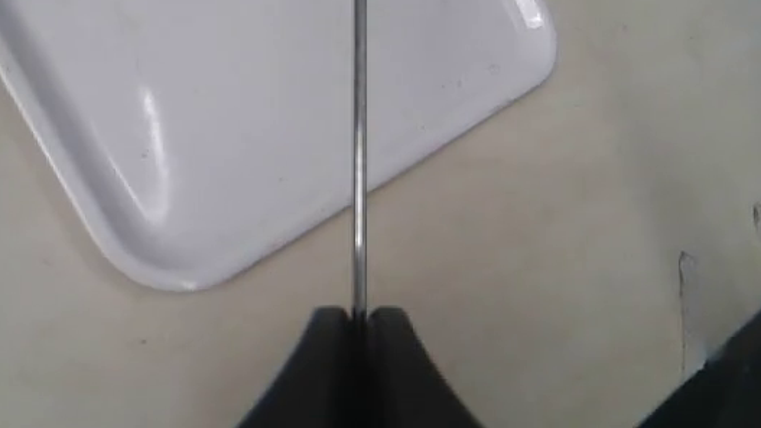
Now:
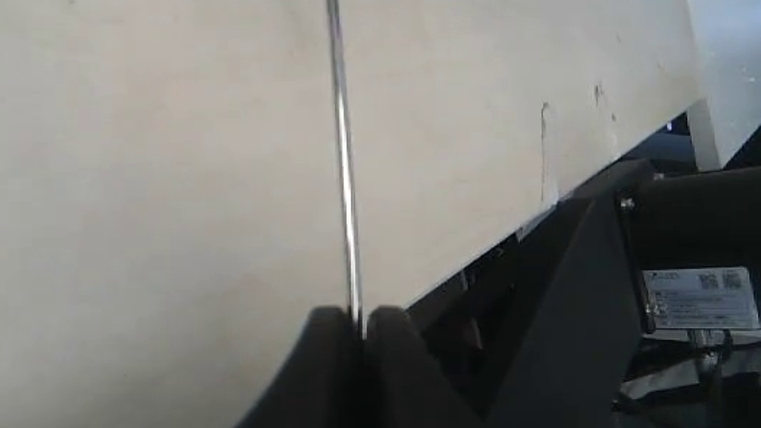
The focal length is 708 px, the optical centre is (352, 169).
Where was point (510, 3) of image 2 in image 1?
[628, 155]
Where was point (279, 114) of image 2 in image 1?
hidden
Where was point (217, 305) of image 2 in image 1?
out of view
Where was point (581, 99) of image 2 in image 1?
[732, 230]
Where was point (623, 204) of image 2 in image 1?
out of view
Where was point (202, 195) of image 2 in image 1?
out of view
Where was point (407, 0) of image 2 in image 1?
[499, 201]
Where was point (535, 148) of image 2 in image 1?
[671, 309]
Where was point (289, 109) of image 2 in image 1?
hidden
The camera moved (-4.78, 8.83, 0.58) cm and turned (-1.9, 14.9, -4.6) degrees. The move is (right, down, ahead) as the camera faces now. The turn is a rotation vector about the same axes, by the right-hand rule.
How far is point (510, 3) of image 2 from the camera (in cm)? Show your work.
Same point in image 1: (628, 155)
Lens distortion: small
Without the rotation = (628, 155) rotated by (1.9, -14.9, 4.6) degrees = (433, 147)
Parallax in y = 147 − 3 = 144 px
Pixels from centre = 147 − 169 = -22 px
Depth = (focal length × move down − pixels from centre × move ahead) ÷ parallax = (708 × 8.83 − (-22) × 0.58) ÷ 144 = (6251.64 − (-12.76)) ÷ 144 = 6264.4 ÷ 144 = 43.5 cm
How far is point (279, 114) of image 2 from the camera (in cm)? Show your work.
Same point in image 1: hidden, so can't triangulate
Depth ≈ 26.2 cm
